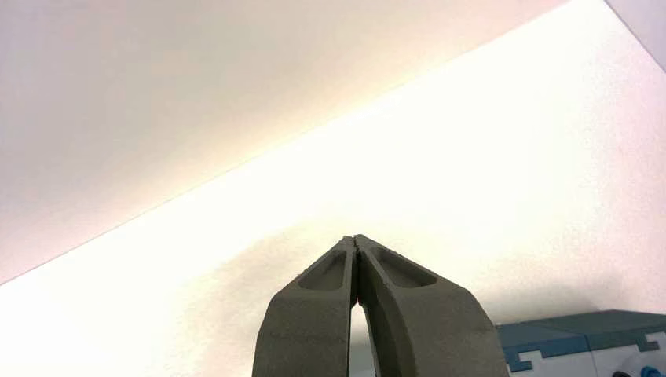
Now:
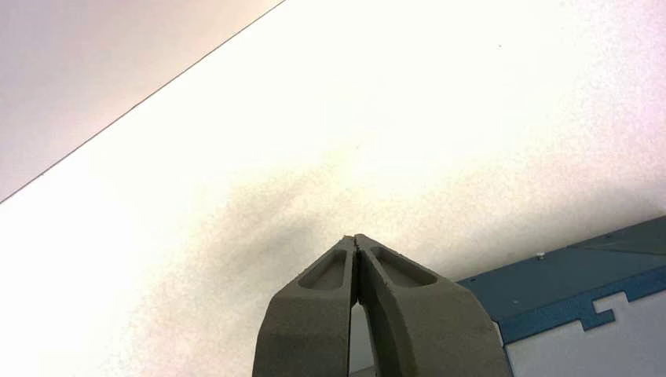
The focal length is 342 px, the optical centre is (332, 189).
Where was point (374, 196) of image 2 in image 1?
hidden
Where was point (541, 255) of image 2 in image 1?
[499, 325]
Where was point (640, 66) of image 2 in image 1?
[586, 197]
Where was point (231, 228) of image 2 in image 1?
[276, 266]
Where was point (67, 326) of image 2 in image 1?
[148, 317]
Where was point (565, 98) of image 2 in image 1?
[529, 212]
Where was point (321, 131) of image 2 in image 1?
[351, 208]
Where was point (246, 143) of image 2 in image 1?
[297, 207]
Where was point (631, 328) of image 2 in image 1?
out of view
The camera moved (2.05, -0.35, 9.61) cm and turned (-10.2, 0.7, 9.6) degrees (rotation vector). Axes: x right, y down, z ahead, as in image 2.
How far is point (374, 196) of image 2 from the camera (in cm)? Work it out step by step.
Match in image 1: hidden, so can't triangulate
Depth by eye ≈ 24.2 cm
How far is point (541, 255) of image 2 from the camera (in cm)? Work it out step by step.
Match in image 1: (499, 325)
Lens distortion: small
With the camera's turn undone = (499, 325) rotated by (10.2, -0.7, -9.6) degrees = (501, 231)
Parallax in x = 501 - 541 = -40 px
Pixels from centre = 501 - 332 = 169 px
Depth = (focal length · move right - pixels from centre · move ahead) / parallax = (342 · 2.05 - 169 · 9.61) / (-40) = (701.1 - 1624.09) / (-40) = -922.99 / (-40) = 23.1 cm
